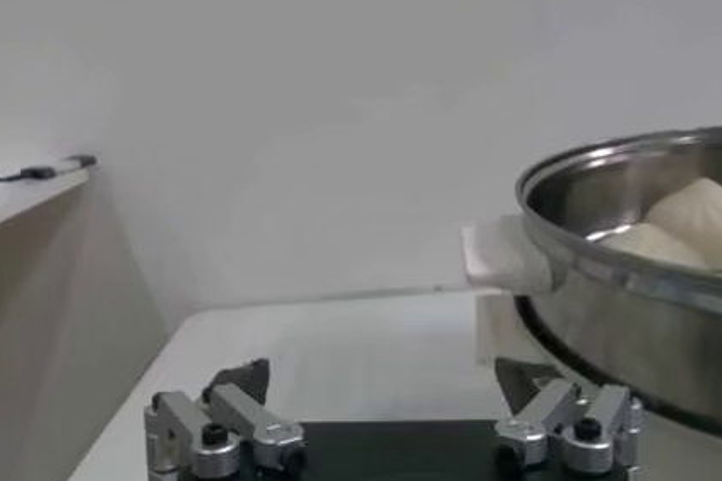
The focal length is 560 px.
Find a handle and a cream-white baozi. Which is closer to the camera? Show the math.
Handle: pixel (507, 264), depth ≈ 30.6 cm
Cream-white baozi: pixel (704, 213), depth ≈ 36.8 cm
Comparison: 30.6 < 36.8
Answer: handle
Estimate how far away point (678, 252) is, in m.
0.308
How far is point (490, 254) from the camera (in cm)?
32.3
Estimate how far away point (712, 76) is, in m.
0.603
